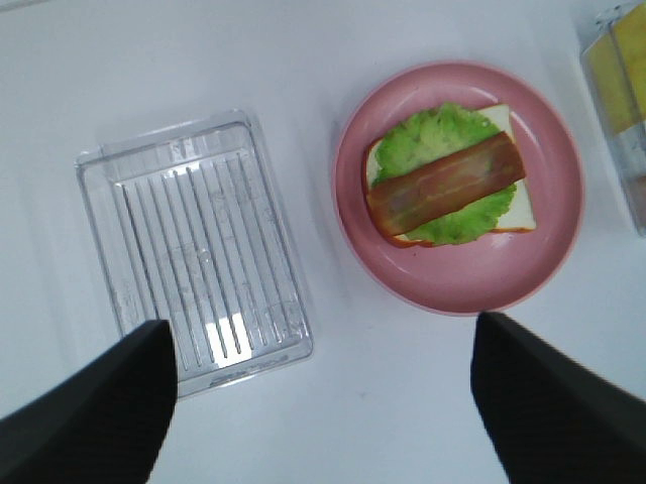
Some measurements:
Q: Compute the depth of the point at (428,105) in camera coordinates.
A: The depth is 17.3 in.
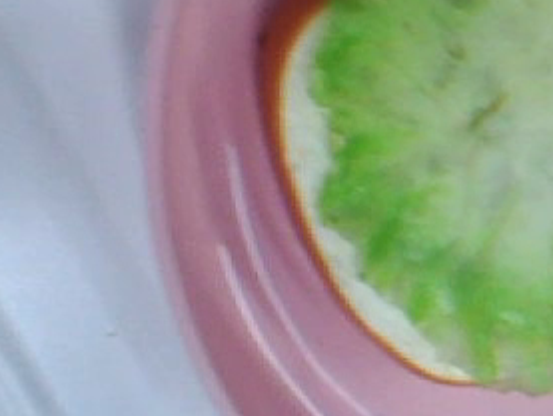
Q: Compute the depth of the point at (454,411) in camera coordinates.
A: The depth is 9.6 in.
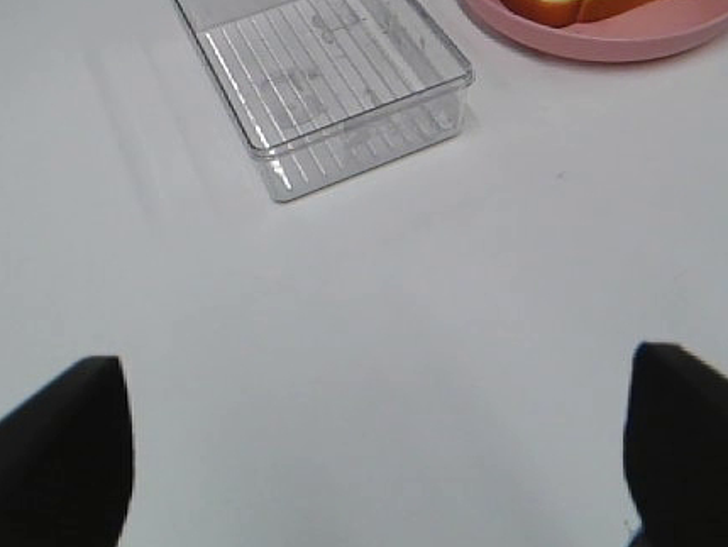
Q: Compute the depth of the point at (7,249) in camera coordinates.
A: The depth is 18.5 in.
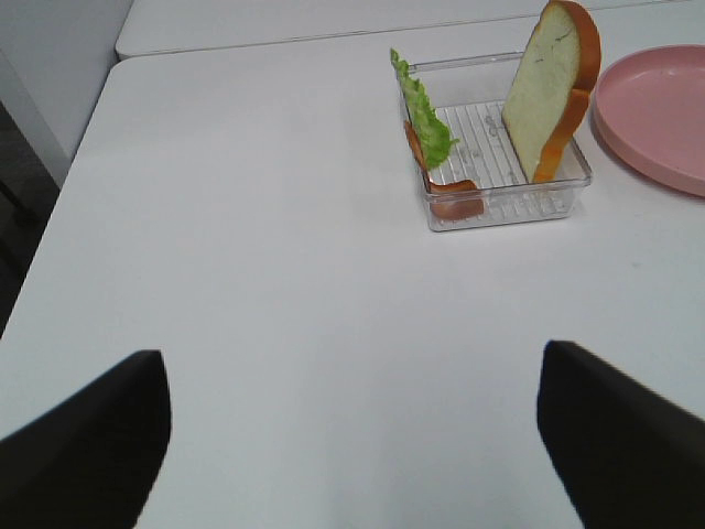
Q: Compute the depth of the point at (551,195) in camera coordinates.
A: The depth is 17.8 in.
